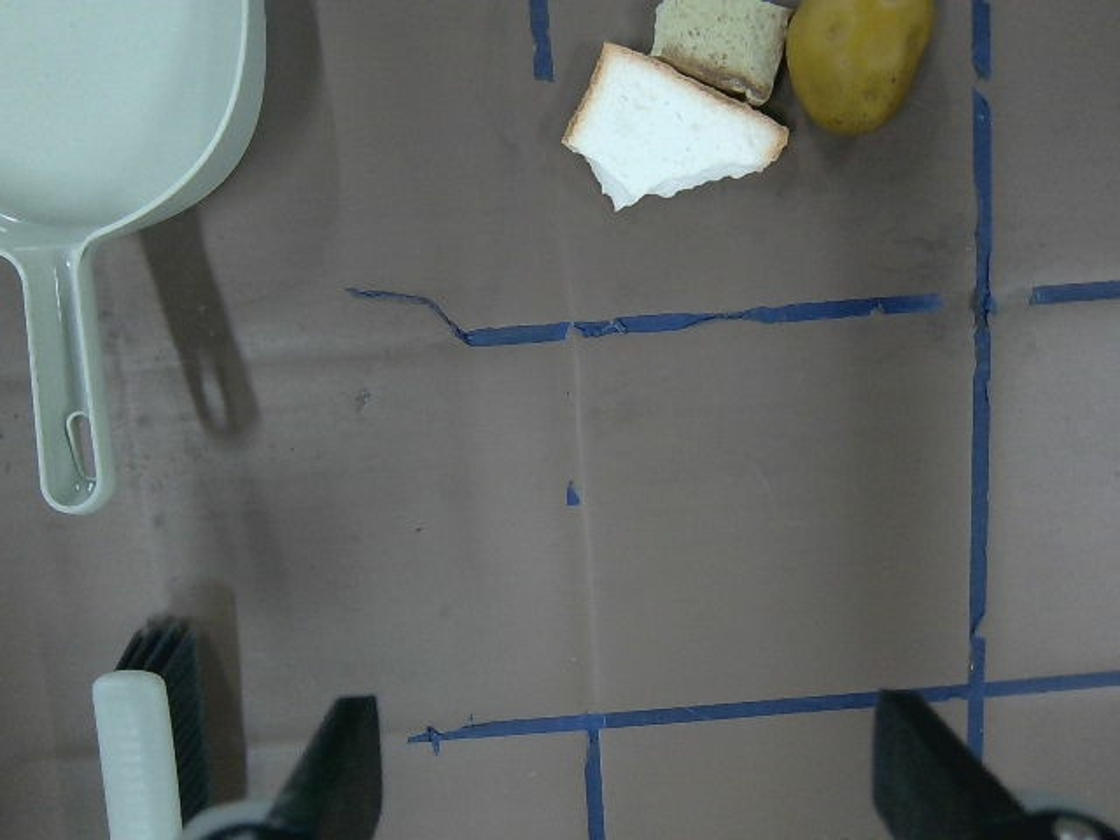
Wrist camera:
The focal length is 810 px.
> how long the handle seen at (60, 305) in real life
Maybe 129 mm.
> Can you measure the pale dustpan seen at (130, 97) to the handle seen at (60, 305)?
That's roughly 128 mm.
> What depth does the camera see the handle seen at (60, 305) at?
387 mm.
